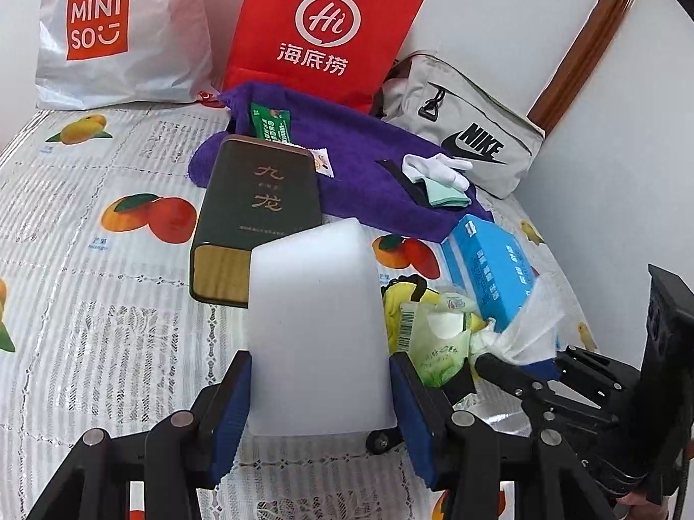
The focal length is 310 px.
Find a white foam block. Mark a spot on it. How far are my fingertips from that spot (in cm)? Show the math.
Where the fingertips would meet: at (321, 360), depth ≈ 13.1 cm
White foam block: at (316, 330), depth ≈ 10.8 cm
Forward = object depth - fingertip depth = 10.8 - 13.1 = -2.3 cm
Right of the fingertips ≈ -0.1 cm
Down from the fingertips ≈ -1.7 cm
Distance = sqrt(forward^2 + right^2 + down^2) = sqrt((-2.3)^2 + (-0.1)^2 + (-1.7)^2) = 2.9 cm
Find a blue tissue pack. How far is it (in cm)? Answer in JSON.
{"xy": [478, 245], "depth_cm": 28.3}
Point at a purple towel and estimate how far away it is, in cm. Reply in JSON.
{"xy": [362, 190], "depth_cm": 28.6}
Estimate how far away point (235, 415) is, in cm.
8.6
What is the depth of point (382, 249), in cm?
30.3
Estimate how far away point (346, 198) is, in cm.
29.1
